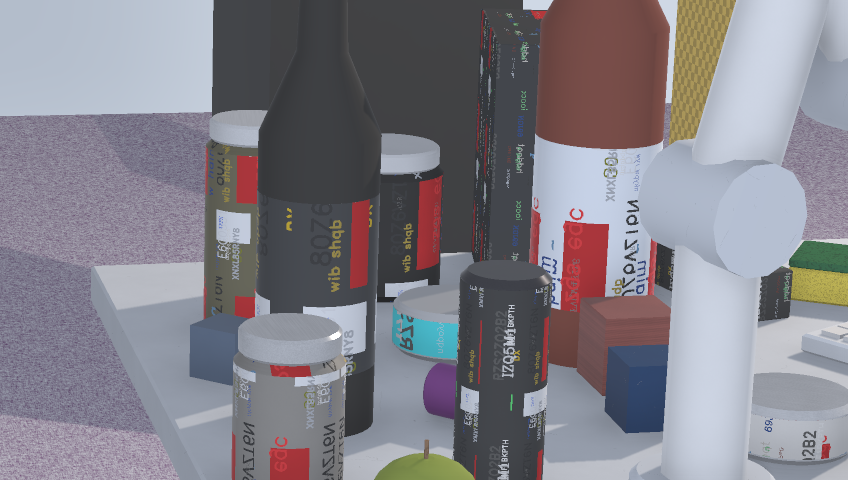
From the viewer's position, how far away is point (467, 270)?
1353mm

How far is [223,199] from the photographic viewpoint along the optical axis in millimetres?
1638

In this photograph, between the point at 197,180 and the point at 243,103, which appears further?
the point at 197,180

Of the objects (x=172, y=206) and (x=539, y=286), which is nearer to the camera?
(x=539, y=286)

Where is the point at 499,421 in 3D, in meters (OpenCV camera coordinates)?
(0.043, 0.104, 1.351)

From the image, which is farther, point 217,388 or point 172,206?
point 172,206

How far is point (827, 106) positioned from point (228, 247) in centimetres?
50.5

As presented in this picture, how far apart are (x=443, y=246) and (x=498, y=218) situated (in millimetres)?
1797

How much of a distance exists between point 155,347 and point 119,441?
1.94 m

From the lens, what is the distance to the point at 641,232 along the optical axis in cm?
161.3

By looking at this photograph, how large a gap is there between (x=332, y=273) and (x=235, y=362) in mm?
112

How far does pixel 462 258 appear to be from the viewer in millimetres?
1901

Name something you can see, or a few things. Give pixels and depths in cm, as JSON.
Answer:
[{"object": "cube", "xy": [637, 387], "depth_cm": 149.0}, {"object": "can", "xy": [798, 419], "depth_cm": 143.8}]

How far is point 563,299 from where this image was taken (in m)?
1.62

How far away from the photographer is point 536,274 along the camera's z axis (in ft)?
4.42

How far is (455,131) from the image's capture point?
3499 millimetres

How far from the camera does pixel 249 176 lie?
1.63m

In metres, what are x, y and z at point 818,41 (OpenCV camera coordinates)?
(0.213, -0.107, 1.276)
